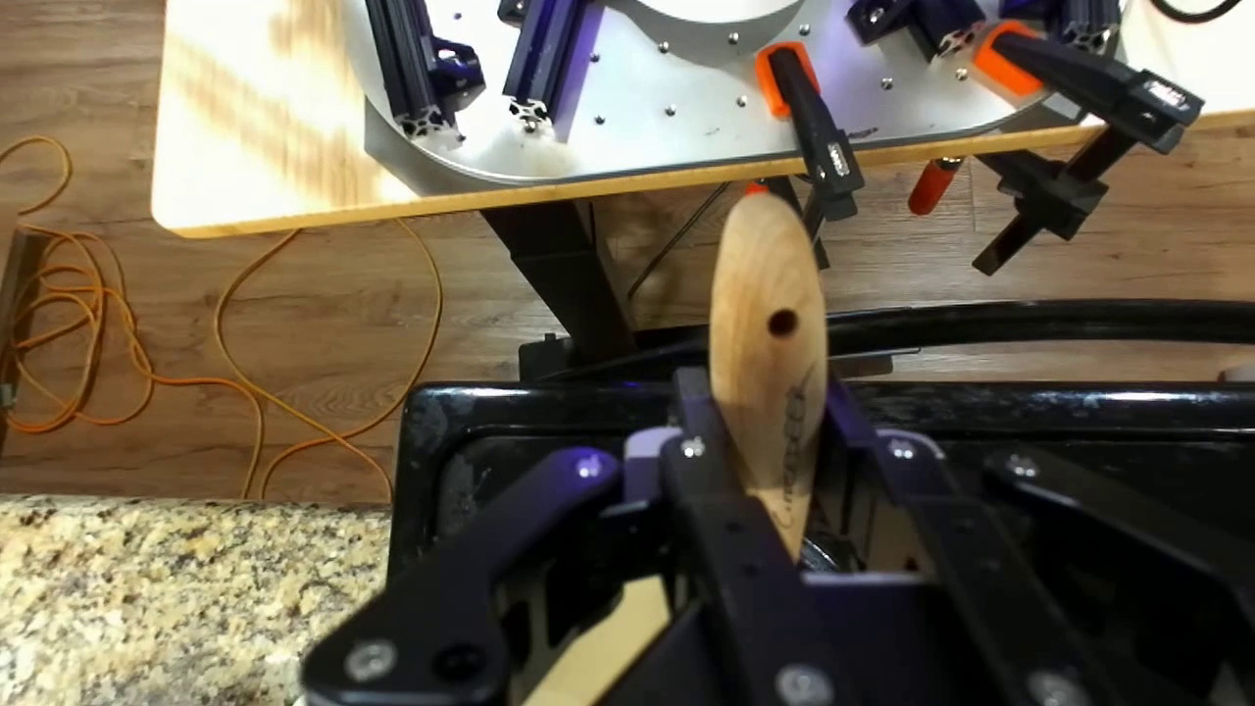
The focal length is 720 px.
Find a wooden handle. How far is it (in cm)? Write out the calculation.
Pixel: (769, 334)
Edge pixels: (711, 375), (826, 375)
Size in pixels = 826 - 711 = 115 px
Real size: about 2.3 cm
Distance from the camera = focal length * real size / size in pixels = 720 * 2.3 / 115 = 14.4 cm
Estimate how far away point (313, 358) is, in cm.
134.7
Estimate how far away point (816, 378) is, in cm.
14.4
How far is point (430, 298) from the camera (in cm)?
135.3
